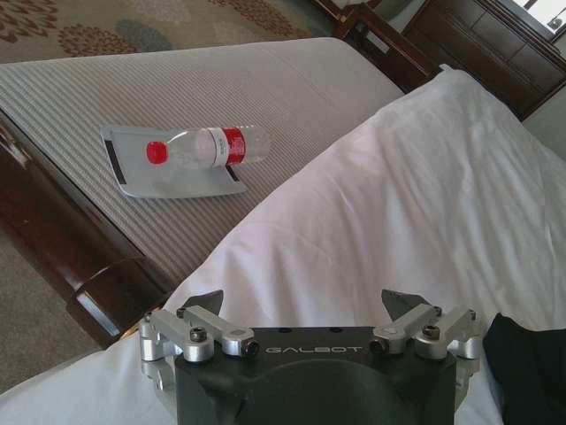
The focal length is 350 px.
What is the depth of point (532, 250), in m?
0.598
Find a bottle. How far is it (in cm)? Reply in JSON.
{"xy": [197, 148], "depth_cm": 53.5}
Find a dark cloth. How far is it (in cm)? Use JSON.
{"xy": [527, 359], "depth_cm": 34.6}
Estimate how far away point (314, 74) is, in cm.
107.2
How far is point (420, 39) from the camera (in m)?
2.651
